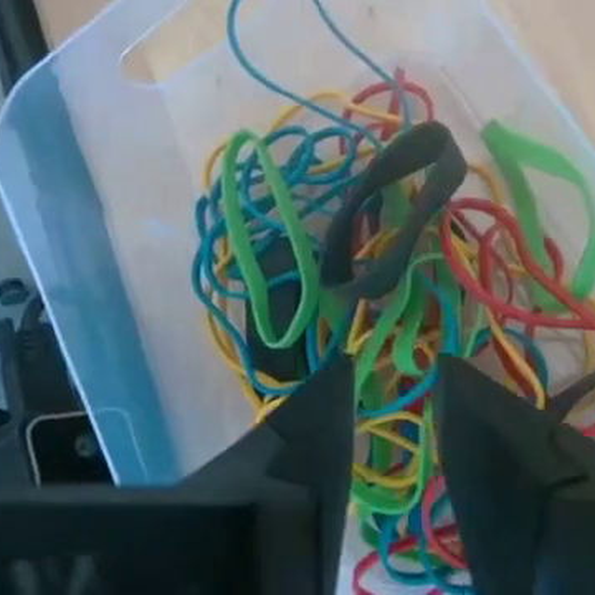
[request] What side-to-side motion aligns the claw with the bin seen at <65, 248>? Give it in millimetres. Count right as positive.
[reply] -133
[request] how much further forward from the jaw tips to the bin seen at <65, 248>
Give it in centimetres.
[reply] 13.3
